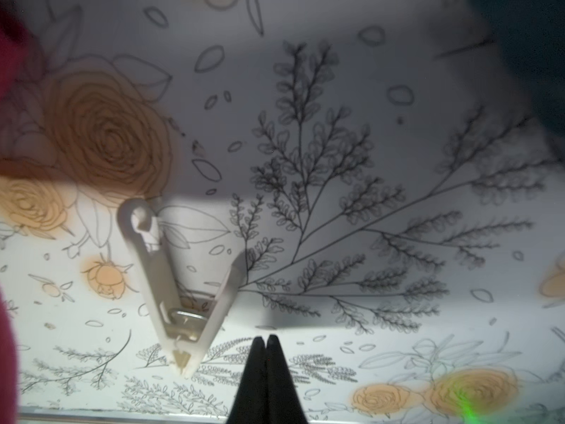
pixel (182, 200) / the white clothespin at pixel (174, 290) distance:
39 millimeters.
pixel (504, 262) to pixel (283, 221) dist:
75 millimeters.
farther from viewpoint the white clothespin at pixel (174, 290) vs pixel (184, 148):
The white clothespin at pixel (174, 290).
